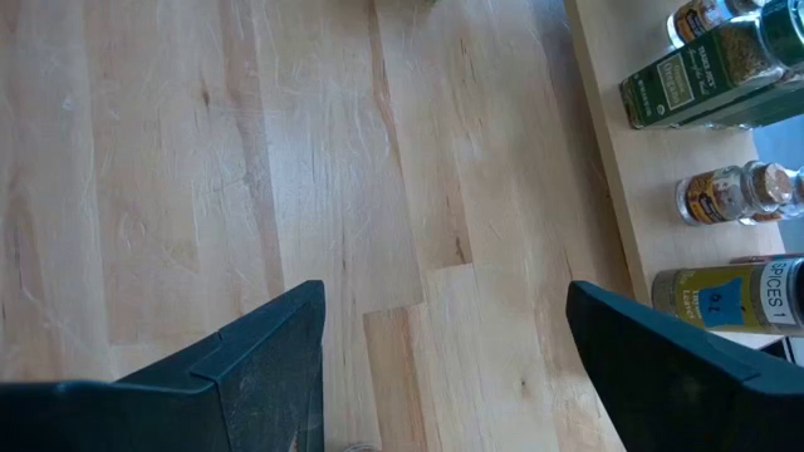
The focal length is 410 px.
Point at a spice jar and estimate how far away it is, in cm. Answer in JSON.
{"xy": [730, 193], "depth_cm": 29.3}
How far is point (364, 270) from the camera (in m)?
0.258
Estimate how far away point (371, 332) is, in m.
0.253
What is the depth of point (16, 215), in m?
0.194
